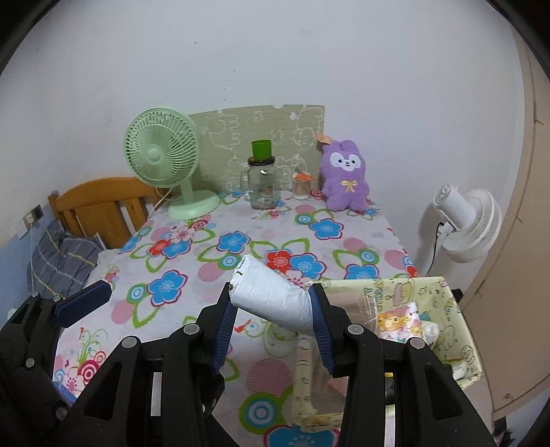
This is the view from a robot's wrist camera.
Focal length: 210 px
**Report the depth value at point column 158, row 288.
Options: 72 cm | 36 cm**
36 cm

**What's the distance to point column 211, row 180 from the camera position?
Options: 69 cm | 32 cm**
69 cm

**Can you measure point column 158, row 288 to point column 211, row 180?
Options: 44 cm | 168 cm | 69 cm | 108 cm**
44 cm

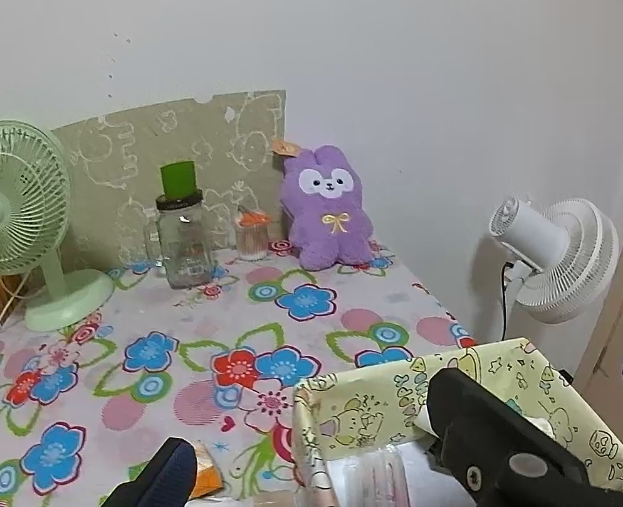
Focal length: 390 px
**Report the depth value at point column 83, row 222.
Options: 127 cm | 62 cm**
62 cm

**What's the distance to point column 252, row 202 from the camera position?
Options: 47 cm | 70 cm**
70 cm

**Can you measure point column 83, row 222 to point column 422, row 59?
Options: 120 cm | 69 cm**
69 cm

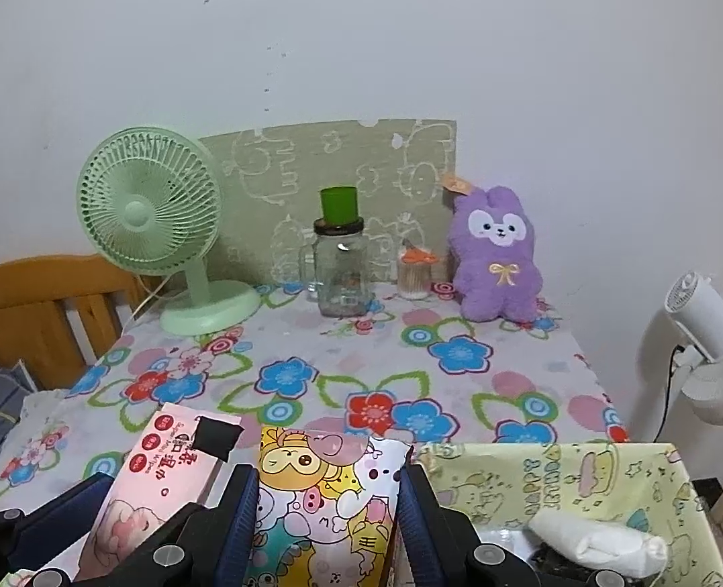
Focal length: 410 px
**Report the depth value at point column 235, row 123.
Options: 30 cm | 63 cm**
63 cm

**What's the distance to point column 393, row 529 from the camera position?
Options: 10 cm | 5 cm**
10 cm

**Can you measure point column 368, row 167 to point column 235, row 123?
Options: 23 cm | 15 cm | 35 cm**
23 cm

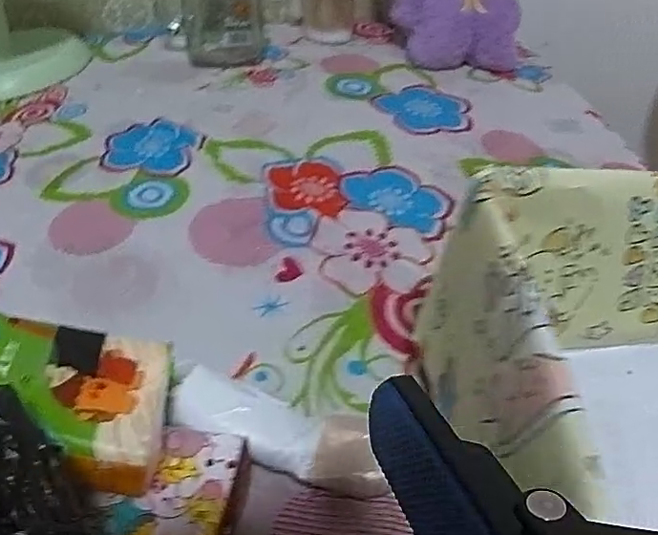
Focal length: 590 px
**Report the depth value at point column 115, row 45.
Options: 56 cm | 26 cm | 122 cm**
56 cm

**What's the distance to point column 278, row 7 from the camera position?
Options: 62 cm | 126 cm**
62 cm

**Can you measure point column 278, row 7 to point column 115, row 45?
Options: 11 cm | 19 cm**
19 cm

